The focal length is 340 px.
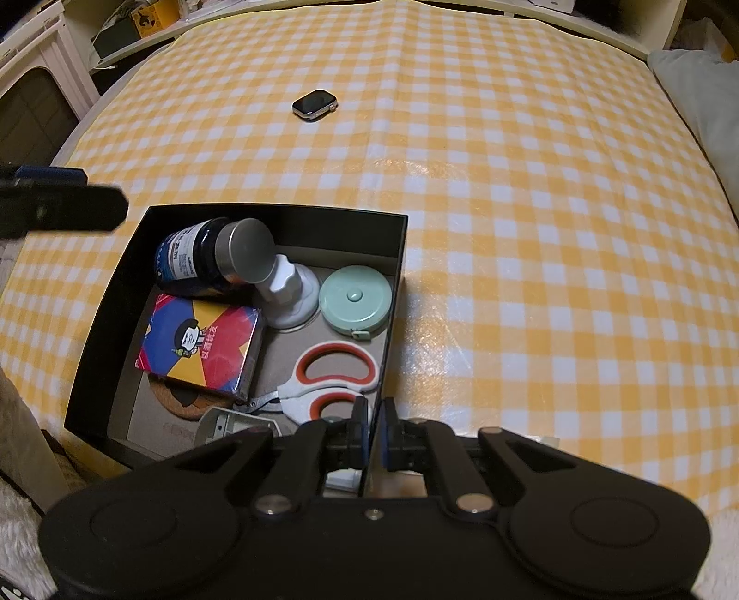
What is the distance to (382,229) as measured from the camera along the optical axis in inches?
8.15

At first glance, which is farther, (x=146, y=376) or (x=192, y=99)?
(x=192, y=99)

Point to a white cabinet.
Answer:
(37, 83)

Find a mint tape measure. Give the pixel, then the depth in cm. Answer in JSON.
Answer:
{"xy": [356, 300], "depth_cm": 23.0}

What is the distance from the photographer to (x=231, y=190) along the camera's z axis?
0.29m

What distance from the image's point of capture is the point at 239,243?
185 mm

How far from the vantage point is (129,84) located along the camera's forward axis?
386 mm

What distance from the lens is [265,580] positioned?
0.119 ft

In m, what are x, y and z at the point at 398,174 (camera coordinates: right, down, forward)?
(0.019, -0.132, 0.291)

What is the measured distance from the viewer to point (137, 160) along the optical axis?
31.7 cm

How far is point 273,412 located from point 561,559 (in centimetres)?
20.1

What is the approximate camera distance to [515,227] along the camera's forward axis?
0.26 meters

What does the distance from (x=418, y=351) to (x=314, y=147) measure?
228 millimetres

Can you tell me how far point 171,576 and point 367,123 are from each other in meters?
0.37

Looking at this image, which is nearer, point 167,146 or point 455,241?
point 455,241

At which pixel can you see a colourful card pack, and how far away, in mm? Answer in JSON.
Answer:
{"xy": [199, 346], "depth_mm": 205}

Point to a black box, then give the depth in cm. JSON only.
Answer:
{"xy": [116, 300], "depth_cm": 19.2}

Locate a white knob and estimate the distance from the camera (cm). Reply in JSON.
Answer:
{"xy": [289, 296], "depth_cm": 22.3}

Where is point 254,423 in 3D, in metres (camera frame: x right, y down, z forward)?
(-0.076, 0.065, 0.198)

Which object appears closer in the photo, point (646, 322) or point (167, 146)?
point (646, 322)

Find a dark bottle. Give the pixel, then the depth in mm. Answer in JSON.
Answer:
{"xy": [203, 259], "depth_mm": 186}

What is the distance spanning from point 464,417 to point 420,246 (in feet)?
0.43

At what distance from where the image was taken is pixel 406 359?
0.23 m
